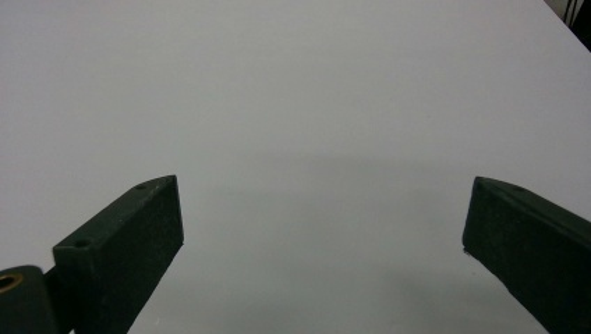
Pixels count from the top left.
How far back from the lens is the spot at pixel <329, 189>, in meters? roughly 0.148 meters
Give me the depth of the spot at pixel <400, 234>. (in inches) roughly 5.1 inches
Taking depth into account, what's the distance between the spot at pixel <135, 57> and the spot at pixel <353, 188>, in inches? roughly 9.0 inches
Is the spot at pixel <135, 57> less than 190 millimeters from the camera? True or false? false
